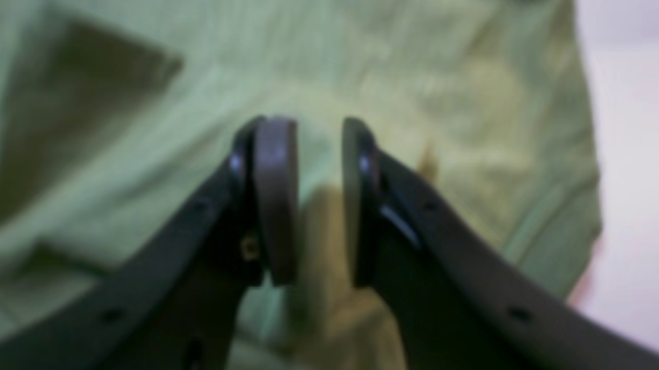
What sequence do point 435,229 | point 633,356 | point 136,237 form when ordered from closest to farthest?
point 633,356 → point 435,229 → point 136,237

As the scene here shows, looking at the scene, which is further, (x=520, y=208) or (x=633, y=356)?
(x=520, y=208)

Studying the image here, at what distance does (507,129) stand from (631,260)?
72 mm

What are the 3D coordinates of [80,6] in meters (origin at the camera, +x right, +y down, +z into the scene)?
(-0.105, -0.075, 0.162)

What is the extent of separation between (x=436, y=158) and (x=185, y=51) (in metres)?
0.110

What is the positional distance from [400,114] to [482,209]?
0.158 feet

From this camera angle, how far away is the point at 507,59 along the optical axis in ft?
0.528

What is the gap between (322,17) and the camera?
16.4cm

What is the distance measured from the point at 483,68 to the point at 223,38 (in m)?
0.107

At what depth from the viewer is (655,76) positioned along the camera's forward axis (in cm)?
17.1

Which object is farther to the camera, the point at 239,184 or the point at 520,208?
the point at 520,208

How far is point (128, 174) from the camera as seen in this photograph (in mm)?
148

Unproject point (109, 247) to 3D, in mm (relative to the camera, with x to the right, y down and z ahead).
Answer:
(-78, 22, 139)

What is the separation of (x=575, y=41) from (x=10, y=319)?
0.242m

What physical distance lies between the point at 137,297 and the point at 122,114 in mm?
117

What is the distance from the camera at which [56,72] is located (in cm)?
14.3

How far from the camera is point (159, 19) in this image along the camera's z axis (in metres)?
0.162

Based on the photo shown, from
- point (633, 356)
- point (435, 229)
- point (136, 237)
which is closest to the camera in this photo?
point (633, 356)

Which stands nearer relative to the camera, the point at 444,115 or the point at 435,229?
the point at 435,229

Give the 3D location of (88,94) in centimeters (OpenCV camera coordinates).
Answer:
(-9.2, -3.5, 14.8)

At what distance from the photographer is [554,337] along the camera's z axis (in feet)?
0.176

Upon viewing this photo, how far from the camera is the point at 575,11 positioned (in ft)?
0.561

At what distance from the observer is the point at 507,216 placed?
6.04 inches
